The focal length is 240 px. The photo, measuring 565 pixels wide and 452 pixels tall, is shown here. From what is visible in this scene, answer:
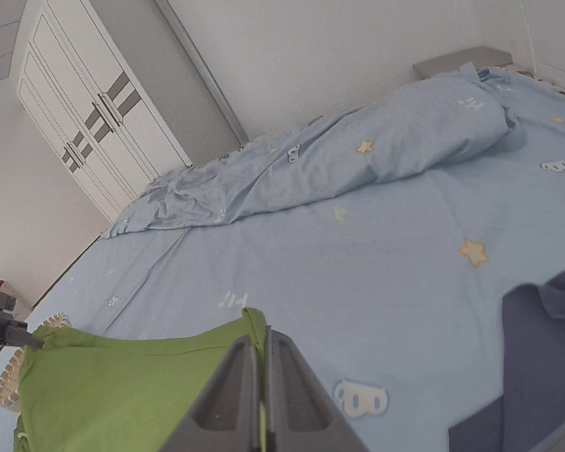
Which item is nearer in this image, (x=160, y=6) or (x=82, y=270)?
(x=82, y=270)

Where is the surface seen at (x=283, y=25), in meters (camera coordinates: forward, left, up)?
(1.073, -0.033, 1.087)

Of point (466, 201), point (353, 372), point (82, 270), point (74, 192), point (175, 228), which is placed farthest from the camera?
point (74, 192)

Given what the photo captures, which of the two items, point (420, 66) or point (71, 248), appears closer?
point (420, 66)

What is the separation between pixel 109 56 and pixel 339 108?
4.355 ft

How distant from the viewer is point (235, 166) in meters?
0.712

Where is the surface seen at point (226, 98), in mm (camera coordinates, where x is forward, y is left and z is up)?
(1467, 367, 853)

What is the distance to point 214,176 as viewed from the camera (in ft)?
2.565

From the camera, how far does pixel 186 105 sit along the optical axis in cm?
126.2

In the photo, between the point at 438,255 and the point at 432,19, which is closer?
the point at 438,255

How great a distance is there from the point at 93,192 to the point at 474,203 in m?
2.545

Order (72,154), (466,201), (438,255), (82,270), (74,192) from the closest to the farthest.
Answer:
(438,255) → (466,201) → (82,270) → (72,154) → (74,192)

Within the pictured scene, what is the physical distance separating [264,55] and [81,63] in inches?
44.15

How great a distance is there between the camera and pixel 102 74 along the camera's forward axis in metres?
0.990

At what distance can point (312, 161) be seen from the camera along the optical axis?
507 mm

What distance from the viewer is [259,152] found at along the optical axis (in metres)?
0.688

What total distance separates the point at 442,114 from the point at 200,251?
57.3cm

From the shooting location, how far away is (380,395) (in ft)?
0.620

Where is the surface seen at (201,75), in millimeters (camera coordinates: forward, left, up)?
(1368, 518, 996)

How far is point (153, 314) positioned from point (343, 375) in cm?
36.8

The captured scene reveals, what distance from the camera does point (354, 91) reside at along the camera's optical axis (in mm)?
1221

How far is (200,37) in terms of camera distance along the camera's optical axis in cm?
120.6

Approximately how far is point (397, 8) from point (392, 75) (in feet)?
1.149
